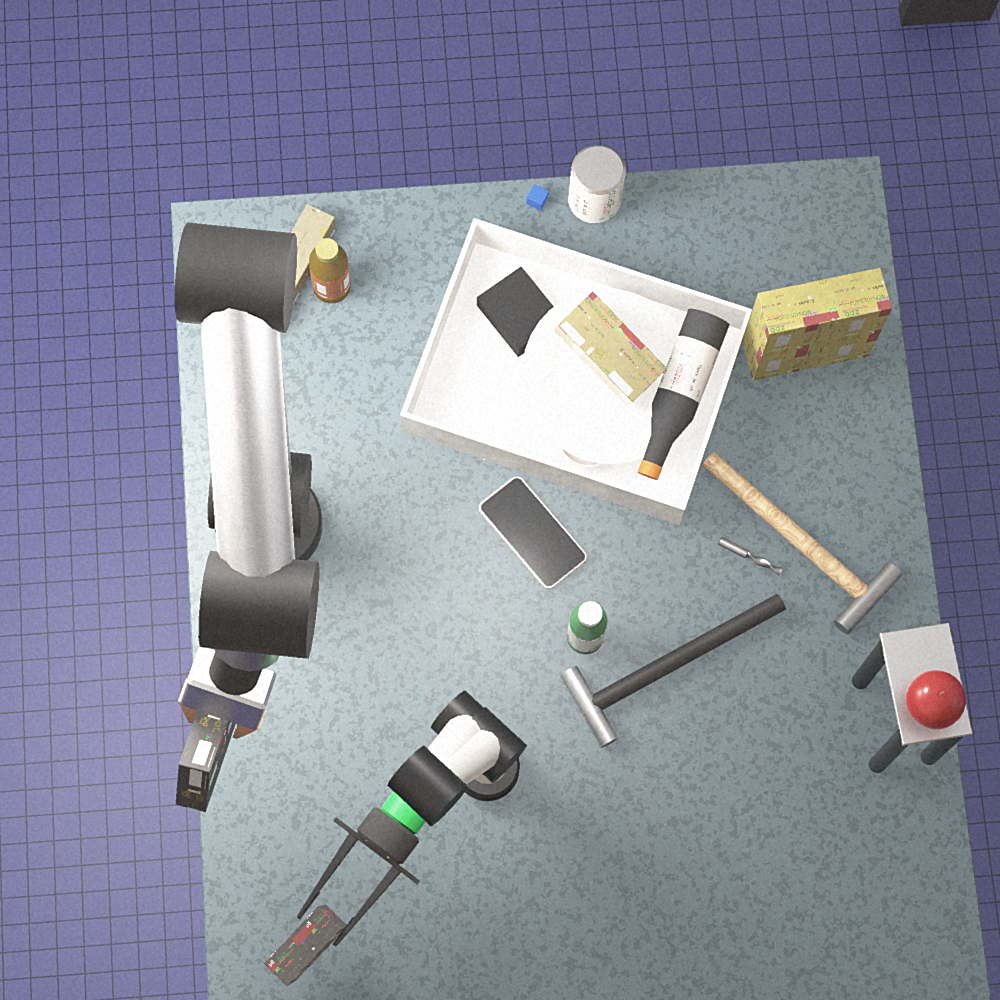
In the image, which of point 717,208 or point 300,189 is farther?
point 300,189

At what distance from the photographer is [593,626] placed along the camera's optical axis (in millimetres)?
3194

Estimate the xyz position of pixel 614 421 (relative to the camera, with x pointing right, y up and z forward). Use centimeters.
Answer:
(15.5, 10.6, 335.0)

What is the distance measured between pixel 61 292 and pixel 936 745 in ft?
6.12

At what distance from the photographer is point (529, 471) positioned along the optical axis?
335.7cm

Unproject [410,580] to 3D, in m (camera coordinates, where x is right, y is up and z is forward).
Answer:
(-0.120, -0.108, 3.327)

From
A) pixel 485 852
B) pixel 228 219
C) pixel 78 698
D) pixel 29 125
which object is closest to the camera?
pixel 485 852

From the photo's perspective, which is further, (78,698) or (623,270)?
(78,698)

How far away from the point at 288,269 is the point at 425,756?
1.973 feet

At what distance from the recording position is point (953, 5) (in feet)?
14.44

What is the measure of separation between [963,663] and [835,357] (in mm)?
940

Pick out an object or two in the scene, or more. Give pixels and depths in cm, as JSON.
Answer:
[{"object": "phone", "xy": [532, 532], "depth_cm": 334.0}]

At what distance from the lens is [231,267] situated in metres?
2.67

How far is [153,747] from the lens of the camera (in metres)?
4.08

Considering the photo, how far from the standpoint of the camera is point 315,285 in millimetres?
3391

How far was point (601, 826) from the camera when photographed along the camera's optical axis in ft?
10.63

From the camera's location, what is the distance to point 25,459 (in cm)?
421.4

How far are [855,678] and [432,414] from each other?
67.5 centimetres
